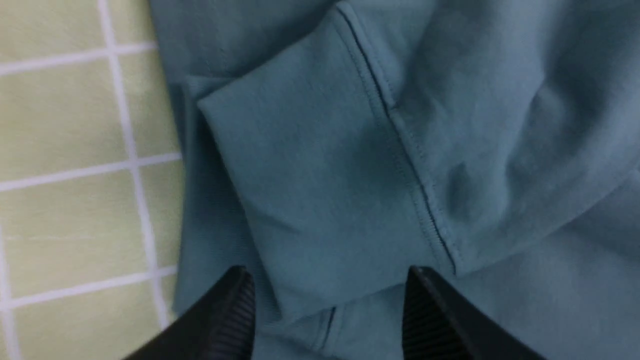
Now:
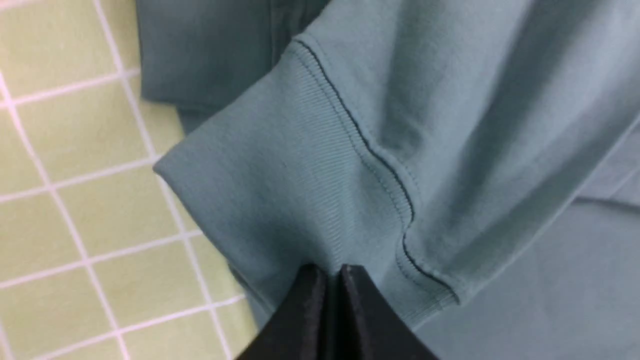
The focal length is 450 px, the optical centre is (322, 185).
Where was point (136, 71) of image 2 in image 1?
[172, 271]
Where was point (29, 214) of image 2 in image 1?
out of view
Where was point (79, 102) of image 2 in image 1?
[98, 304]
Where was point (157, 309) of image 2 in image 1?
out of view
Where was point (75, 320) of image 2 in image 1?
out of view
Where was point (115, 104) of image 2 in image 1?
[141, 309]
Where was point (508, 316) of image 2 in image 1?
out of view
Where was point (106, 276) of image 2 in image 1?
out of view
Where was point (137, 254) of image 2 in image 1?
out of view
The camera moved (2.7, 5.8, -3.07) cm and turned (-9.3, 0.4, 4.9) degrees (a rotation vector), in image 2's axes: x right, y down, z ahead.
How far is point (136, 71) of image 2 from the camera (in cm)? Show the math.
Match in image 1: (172, 271)
Lens distortion: small
Corrected for the turn = (172, 271) rotated by (9.3, -0.4, -4.9) degrees = (176, 209)
Parallax in y = 209 - 71 = 138 px
Pixels from centre = 209 - 185 = 24 px
Depth = (focal length * move down - pixels from centre * move ahead) / parallax = (450 * 5.8 - 24 * (-3.07)) / 138 = (2610 - (-73.68)) / 138 = 2683.68 / 138 = 19.4 cm
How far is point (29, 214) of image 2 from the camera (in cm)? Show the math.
Match in image 1: out of view, so can't triangulate
Estimated depth: about 20.4 cm
